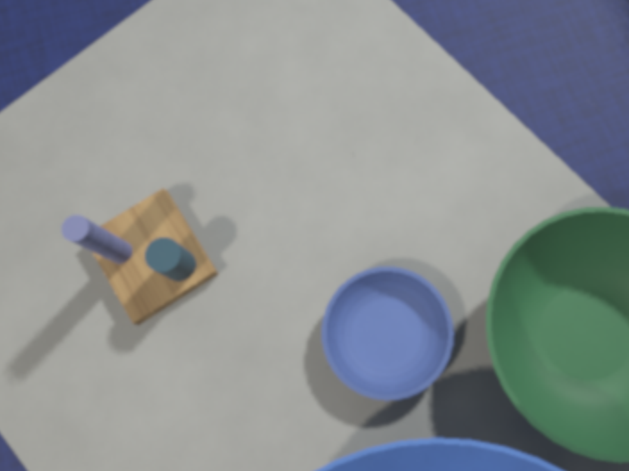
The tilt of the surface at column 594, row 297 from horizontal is 1 degree.
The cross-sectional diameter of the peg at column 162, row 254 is 2 centimetres.
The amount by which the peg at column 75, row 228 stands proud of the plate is 7 centimetres.
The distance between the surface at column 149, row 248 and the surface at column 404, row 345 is 16 centimetres.
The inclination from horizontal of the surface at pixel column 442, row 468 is 49 degrees.
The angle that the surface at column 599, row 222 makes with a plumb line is 23 degrees.
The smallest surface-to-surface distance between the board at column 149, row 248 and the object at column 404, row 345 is 7 centimetres.
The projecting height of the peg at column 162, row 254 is 4 centimetres.
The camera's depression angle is 76 degrees.
